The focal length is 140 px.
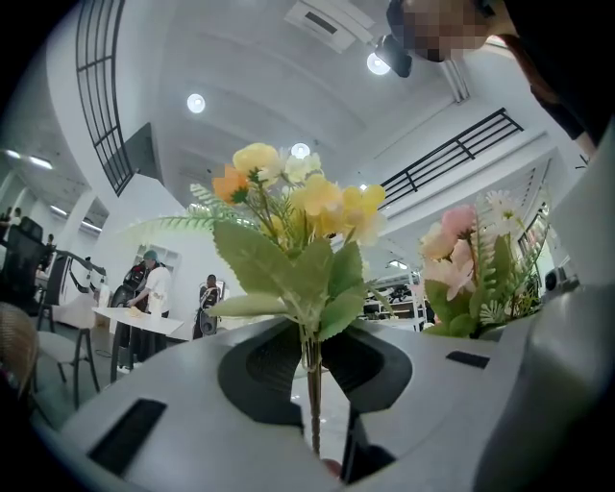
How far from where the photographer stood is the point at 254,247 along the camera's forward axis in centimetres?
8.8

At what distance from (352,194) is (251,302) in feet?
0.35

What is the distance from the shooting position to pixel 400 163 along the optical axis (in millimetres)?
3528

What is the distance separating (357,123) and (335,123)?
1.979 ft

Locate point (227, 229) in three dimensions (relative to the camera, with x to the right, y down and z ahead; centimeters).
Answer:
(-5.2, -1.0, 8.6)

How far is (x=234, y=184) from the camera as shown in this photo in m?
0.11

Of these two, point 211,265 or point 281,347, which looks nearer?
point 281,347

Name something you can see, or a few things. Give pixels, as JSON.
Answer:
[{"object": "thin stems", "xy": [312, 384]}]

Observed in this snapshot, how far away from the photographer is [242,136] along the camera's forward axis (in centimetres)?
340.4

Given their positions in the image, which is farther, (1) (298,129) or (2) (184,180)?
(2) (184,180)

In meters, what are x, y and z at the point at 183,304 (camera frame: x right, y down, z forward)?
(-2.374, 1.127, 2.140)

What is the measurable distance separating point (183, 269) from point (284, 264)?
3372 mm

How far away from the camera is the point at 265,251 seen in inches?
3.53

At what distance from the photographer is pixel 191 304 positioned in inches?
89.06

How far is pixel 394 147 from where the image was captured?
3.46 meters

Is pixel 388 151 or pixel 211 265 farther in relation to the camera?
pixel 388 151

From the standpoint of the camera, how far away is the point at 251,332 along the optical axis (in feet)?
0.25

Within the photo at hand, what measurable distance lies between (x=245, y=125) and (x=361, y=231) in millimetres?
4783
